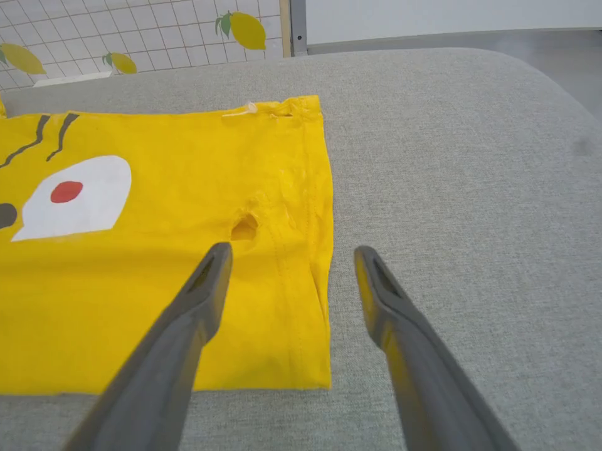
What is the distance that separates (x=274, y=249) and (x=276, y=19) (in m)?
0.74

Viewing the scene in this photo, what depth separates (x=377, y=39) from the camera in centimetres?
96.7

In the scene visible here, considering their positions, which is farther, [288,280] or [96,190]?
[96,190]

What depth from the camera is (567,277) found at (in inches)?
7.39

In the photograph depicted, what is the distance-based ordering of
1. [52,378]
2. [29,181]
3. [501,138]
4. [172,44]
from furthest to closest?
[172,44] → [501,138] → [29,181] → [52,378]

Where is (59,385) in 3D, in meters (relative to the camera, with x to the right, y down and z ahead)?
(-0.118, 0.079, 0.142)

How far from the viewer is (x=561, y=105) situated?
0.959 ft

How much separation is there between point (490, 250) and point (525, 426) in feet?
0.31

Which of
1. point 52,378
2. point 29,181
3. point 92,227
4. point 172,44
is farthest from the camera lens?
point 172,44

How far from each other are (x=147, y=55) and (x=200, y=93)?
24.44 inches

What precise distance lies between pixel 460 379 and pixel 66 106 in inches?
15.21

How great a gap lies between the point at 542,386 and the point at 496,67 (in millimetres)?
315

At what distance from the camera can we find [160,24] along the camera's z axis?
27.71 inches

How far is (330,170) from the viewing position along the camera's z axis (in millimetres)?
228

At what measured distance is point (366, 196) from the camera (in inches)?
8.47

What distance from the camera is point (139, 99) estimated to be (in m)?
0.30

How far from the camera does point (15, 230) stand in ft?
0.65

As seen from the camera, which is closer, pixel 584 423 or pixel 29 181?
pixel 584 423

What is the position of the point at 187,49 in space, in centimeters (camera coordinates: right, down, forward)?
(-28.4, -44.6, 75.9)

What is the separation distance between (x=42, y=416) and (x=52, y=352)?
30mm

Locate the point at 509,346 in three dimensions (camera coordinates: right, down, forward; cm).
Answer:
(10.8, 6.3, 16.5)

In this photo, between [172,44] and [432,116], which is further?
[172,44]

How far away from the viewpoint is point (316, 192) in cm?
20.8
